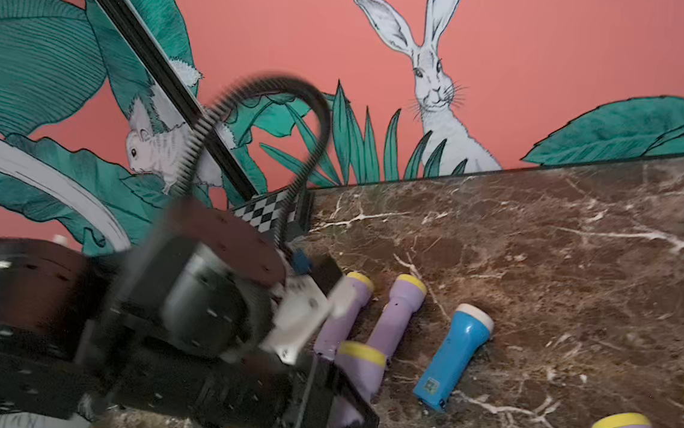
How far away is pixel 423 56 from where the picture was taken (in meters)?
0.66

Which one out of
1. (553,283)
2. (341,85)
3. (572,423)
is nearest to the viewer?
(572,423)

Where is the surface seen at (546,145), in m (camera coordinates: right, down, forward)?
(0.327, -0.096, 0.652)

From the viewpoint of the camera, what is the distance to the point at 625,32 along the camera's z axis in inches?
20.59

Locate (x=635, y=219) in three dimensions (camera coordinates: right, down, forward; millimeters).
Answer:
(369, 8, 495)

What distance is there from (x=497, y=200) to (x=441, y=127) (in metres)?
0.16

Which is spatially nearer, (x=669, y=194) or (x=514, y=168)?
(x=669, y=194)

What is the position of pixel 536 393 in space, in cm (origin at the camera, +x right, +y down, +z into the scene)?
(20.6, 17.7, 39.5)

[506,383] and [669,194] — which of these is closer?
[506,383]

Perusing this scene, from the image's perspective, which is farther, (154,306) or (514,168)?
(514,168)

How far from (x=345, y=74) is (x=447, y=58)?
7.00 inches

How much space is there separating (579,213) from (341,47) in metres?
0.44

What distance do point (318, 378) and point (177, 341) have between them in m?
0.10

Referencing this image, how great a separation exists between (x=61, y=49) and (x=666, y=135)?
967 millimetres

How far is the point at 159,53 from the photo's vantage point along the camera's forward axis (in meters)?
0.88

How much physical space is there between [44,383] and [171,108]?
80.8 centimetres

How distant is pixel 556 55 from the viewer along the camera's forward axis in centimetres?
57.2

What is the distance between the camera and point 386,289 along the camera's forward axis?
23.54 inches

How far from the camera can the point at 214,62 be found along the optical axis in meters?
0.85

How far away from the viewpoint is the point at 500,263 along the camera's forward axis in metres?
0.54

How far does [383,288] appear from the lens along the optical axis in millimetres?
601

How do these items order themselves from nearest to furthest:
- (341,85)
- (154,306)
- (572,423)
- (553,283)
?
(154,306) < (572,423) < (553,283) < (341,85)

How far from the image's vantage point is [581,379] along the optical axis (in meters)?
0.39
